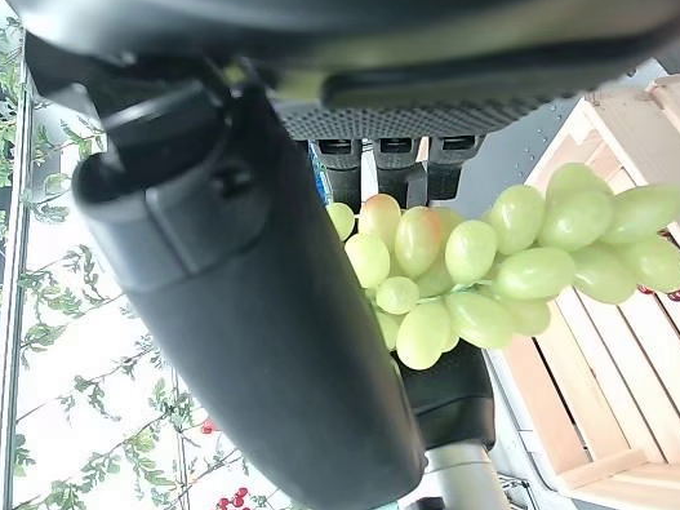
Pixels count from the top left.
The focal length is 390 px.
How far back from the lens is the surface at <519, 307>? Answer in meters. 0.157 meters
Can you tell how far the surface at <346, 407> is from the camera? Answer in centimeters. 7.2 centimeters
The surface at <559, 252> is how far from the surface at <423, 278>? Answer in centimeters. 5.3 centimeters
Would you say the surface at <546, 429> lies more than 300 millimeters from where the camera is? yes
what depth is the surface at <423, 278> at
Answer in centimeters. 16.7 centimeters
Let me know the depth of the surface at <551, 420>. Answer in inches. 23.5 inches
